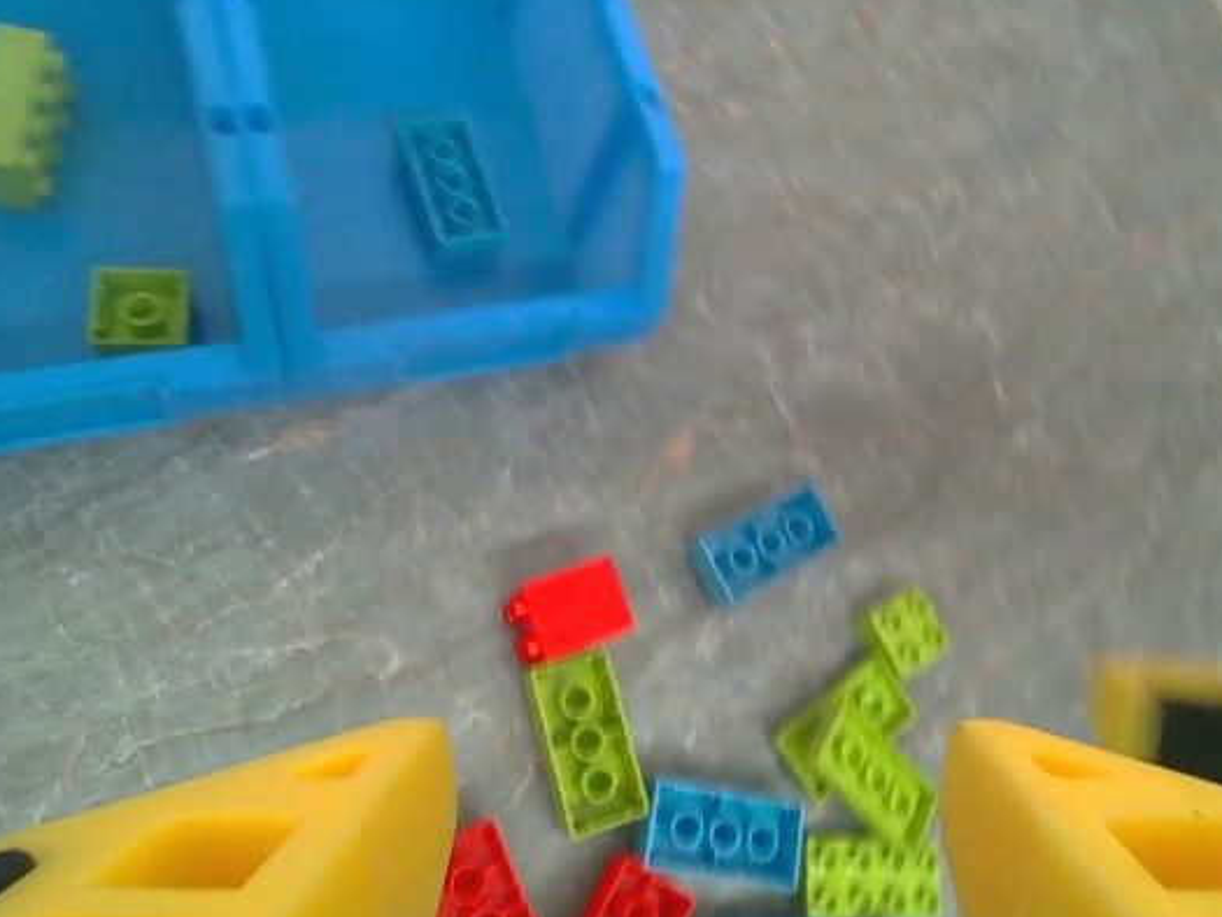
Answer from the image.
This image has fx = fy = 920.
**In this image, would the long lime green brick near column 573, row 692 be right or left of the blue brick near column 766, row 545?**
left

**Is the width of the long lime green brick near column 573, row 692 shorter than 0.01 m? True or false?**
False.

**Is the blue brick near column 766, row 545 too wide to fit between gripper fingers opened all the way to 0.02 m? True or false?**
True.

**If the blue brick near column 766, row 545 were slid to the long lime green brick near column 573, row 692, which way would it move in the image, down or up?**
down

